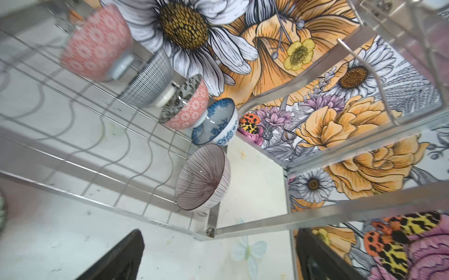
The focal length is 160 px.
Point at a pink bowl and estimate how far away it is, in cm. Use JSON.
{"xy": [97, 44], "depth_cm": 20.8}
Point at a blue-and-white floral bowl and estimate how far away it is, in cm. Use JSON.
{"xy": [220, 115], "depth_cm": 37.5}
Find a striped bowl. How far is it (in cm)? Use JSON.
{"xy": [204, 174], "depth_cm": 30.4}
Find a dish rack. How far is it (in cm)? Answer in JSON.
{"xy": [66, 120], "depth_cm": 21.9}
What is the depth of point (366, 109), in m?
0.418
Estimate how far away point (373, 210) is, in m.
0.117
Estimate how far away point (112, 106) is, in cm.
26.6
